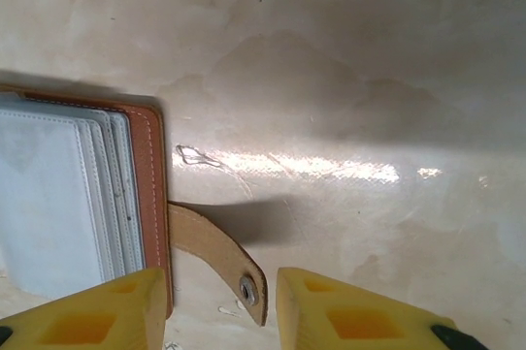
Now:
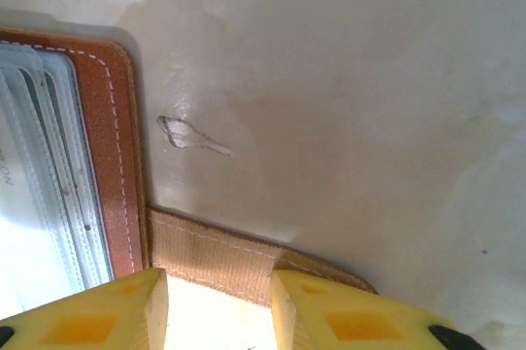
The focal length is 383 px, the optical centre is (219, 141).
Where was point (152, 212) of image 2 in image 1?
[171, 205]
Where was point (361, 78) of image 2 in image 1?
[284, 122]
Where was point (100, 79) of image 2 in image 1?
[143, 126]
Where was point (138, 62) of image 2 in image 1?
[165, 116]
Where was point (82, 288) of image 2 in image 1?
[122, 264]
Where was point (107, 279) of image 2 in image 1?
[140, 255]
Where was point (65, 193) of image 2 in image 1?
[116, 196]
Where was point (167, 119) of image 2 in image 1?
[182, 147]
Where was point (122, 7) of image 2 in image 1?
[158, 87]
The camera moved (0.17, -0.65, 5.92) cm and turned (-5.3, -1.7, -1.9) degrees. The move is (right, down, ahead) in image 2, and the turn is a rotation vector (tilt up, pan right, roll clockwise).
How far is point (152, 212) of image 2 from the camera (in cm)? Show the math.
Same point in image 1: (171, 205)
Lens distortion: small
With the camera's turn undone = (171, 205) rotated by (5.3, 1.7, 1.9) degrees = (181, 167)
Disparity in y = 167 - 212 = -45 px
Pixels from centre = 167 - 141 = 26 px
Depth = (focal length * move down - pixels from centre * move ahead) / disparity = (383 * (-0.65) - 26 * 5.92) / (-45) = (-248.95 - 153.92) / (-45) = -402.87 / (-45) = 9.0 cm
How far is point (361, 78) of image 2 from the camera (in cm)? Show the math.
Same point in image 1: (284, 122)
Lens distortion: small
With the camera's turn undone = (284, 122) rotated by (5.3, 1.7, 1.9) degrees = (298, 88)
Disparity in x = 298 - 361 = -63 px
Pixels from centre = 298 - 219 = 79 px
Depth = (focal length * move right - pixels from centre * move ahead) / disparity = (383 * 0.17 - 79 * 5.92) / (-63) = (65.11 - 467.68) / (-63) = -402.57 / (-63) = 6.4 cm
